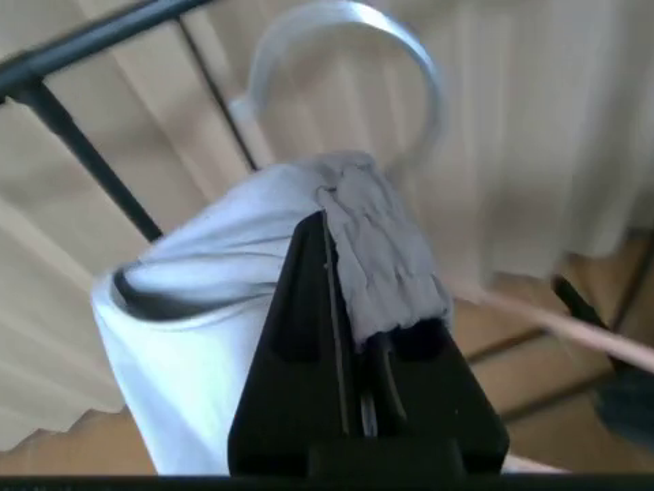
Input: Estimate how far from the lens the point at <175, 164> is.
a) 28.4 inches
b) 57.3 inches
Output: a)
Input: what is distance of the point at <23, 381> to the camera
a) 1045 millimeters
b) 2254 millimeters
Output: a)
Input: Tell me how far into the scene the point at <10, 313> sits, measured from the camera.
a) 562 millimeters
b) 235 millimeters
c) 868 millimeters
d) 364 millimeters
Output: c)
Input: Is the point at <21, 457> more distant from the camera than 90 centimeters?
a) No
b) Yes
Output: b)
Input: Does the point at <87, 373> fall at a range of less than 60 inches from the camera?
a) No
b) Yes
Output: b)
